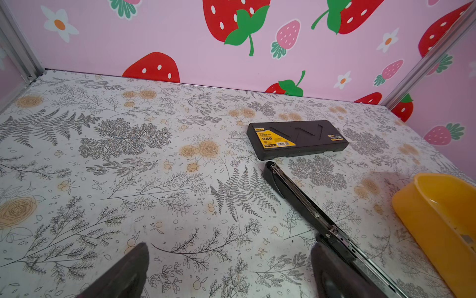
Q: lateral offset of the yellow label at x=271, y=140 from the gripper fingers, in cm?
A: right: 9.2 cm
Q: How far left or right should I steer the arm to line up with the black box at x=298, y=138, in cm?
A: right: 16.1 cm
Q: How far must the end effector move forward until its tips are level with the black box at x=298, y=138, in cm?
A: 30.0 cm
